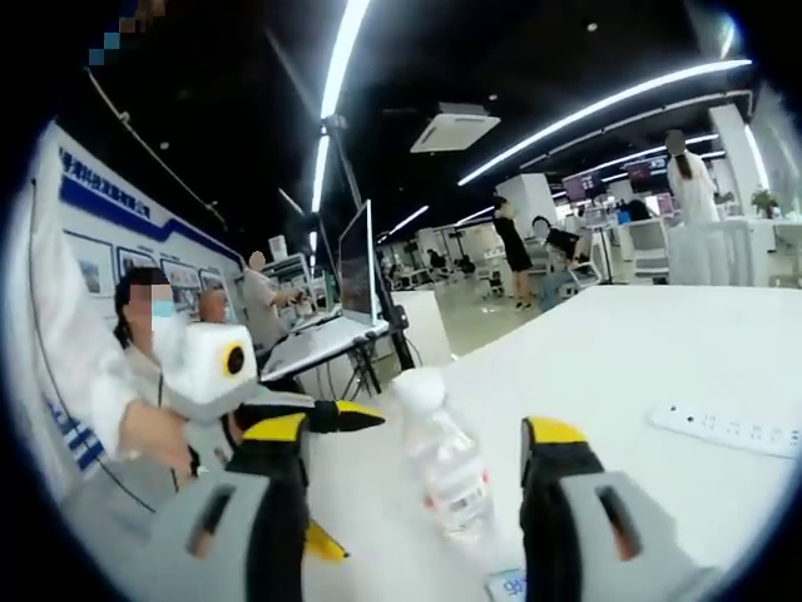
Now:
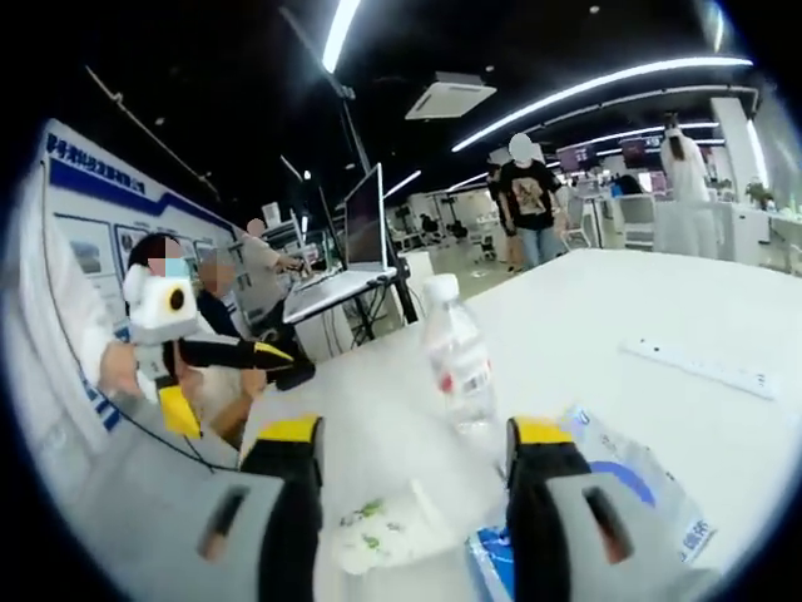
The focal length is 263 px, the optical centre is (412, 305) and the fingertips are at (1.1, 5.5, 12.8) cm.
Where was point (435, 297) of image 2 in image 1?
[413, 404]
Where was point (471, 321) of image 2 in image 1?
[459, 428]
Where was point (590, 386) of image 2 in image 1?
[615, 460]
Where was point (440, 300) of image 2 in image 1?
[419, 408]
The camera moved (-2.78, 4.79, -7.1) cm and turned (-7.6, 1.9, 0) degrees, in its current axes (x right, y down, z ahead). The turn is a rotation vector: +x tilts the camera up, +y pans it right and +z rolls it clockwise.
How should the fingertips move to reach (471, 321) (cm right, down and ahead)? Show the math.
Same point in image 1: (459, 428)
Lens distortion: too large to triangulate
Estimated depth: about 23.9 cm
Right of the camera = (x - centre x) * depth / focal length = (471 - 412) * 23.9 / 263 = 5.4 cm
Down from the camera = (y - centre y) * depth / focal length = (321 - 305) * 23.9 / 263 = 1.5 cm
Offset = (right, down, depth) - fingertips = (5.4, 1.5, 23.9) - (1.1, 5.5, 12.8) = (4.3, -4.0, 11.1) cm
If I closed now, would that point be between the fingertips? no
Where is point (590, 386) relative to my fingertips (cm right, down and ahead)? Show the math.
Same point in image 1: (615, 460)
Lens distortion: too large to triangulate
Estimated depth: about 26.1 cm
Right of the camera: about 22.1 cm
Down from the camera: about 10.2 cm
Offset = (right, down, depth) - fingertips = (22.1, 10.2, 26.1) - (1.1, 5.5, 12.8) = (21.0, 4.7, 13.3) cm
If I closed now, would that point be between the fingertips? no
